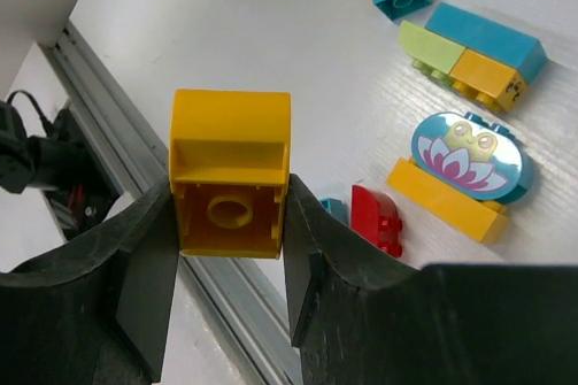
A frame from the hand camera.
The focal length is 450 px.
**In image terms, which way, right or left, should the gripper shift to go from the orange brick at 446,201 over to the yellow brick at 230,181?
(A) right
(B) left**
B

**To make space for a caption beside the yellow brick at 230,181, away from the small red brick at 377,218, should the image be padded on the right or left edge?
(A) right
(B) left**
B

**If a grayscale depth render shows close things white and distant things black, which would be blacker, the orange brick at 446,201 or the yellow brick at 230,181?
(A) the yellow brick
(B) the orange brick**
B

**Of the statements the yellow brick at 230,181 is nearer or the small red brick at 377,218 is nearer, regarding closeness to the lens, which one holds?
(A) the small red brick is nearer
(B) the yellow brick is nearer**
B

